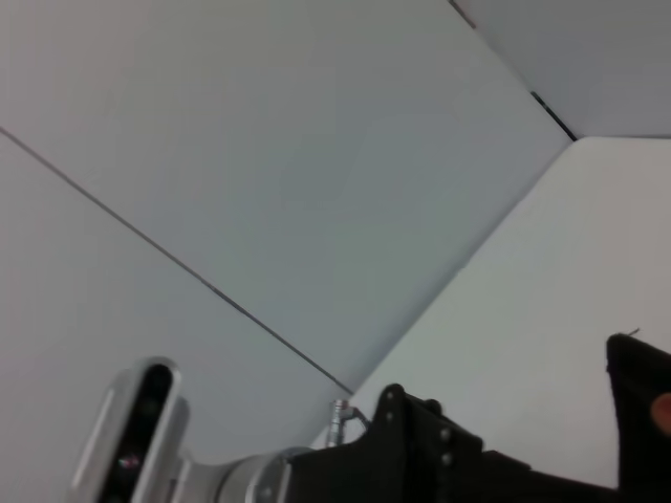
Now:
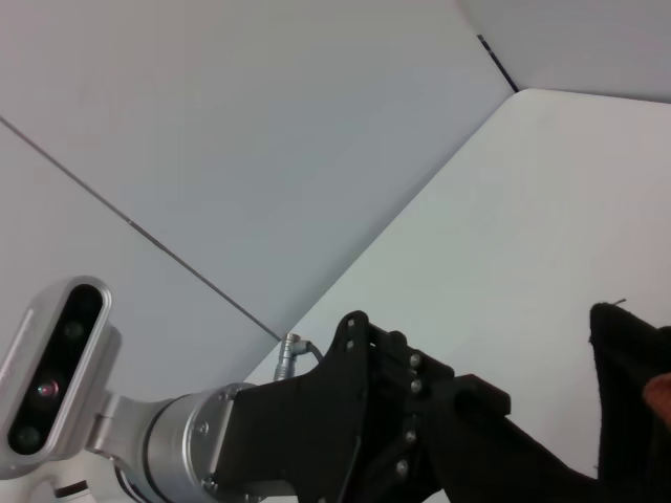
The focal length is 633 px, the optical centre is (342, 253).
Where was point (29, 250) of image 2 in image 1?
[121, 315]
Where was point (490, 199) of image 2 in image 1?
[552, 247]
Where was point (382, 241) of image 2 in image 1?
[447, 293]
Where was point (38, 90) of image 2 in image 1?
[128, 171]
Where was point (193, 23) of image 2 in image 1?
[261, 102]
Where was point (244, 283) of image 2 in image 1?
[316, 339]
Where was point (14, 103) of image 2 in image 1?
[107, 183]
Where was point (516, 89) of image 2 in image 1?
[574, 138]
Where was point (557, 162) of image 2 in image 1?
[617, 208]
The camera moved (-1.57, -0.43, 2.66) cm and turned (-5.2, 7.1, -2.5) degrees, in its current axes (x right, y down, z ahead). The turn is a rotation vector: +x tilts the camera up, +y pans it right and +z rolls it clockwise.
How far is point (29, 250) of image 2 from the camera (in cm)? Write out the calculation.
Same point in image 1: (121, 315)
Lens distortion: small
Without the rotation = (121, 315) rotated by (5.2, -7.1, 2.5) degrees = (28, 247)
Disparity in y = 247 - 250 = -3 px, too small to triangulate
Depth ≈ 62.2 cm
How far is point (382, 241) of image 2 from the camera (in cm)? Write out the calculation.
Same point in image 1: (447, 293)
Lens distortion: small
Without the rotation = (447, 293) rotated by (5.2, -7.1, 2.5) degrees = (367, 238)
Disparity in x = 367 - 382 = -15 px
Pixels from centre = 367 - 342 = 25 px
Depth = (focal length × move right - pixels from centre × move ahead) / disparity = (633 × (-1.57) - 25 × 2.66) / (-15) = (-993.81 - 66.5) / (-15) = -1060.31 / (-15) = 70.7 cm
